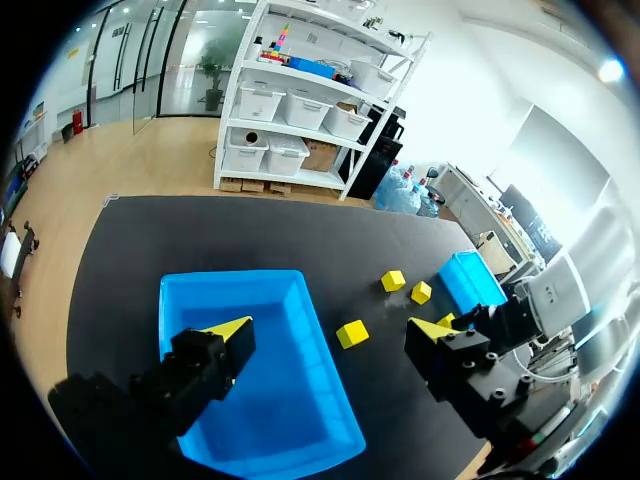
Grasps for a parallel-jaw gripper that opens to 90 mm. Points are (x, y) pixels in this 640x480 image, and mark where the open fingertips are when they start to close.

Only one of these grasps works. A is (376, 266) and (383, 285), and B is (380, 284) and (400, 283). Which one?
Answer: B

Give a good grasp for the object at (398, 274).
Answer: [[382, 270], [396, 297]]

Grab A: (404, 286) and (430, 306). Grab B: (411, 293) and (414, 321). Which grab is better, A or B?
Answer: A

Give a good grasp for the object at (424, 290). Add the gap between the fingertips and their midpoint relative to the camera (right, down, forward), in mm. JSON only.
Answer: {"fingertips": [[416, 282], [419, 307]], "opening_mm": 65, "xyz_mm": [185, 106, 404]}

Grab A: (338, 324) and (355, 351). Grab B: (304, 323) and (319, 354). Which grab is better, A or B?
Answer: A

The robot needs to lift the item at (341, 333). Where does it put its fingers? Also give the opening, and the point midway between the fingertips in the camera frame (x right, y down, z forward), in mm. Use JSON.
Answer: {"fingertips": [[341, 317], [361, 353]], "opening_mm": 63, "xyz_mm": [32, 135, 289]}

